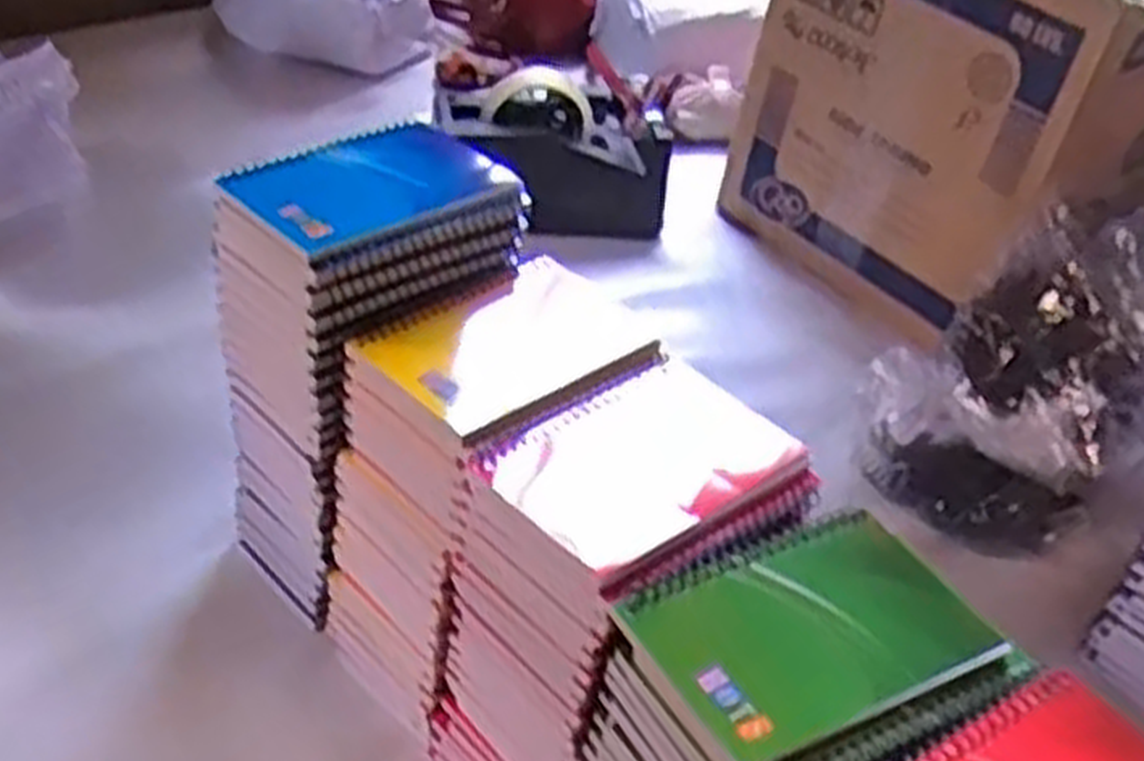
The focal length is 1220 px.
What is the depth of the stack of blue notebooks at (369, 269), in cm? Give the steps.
Opposite edges: (455, 137), (241, 547)
Actual span: about 25.1 cm
Span in the image = sqrt((455 - 241)^2 + (547 - 137)^2) = 462 px
Depth = focal length * actual span / span in the image = 1220 * 25.1 / 462 = 66.3 cm
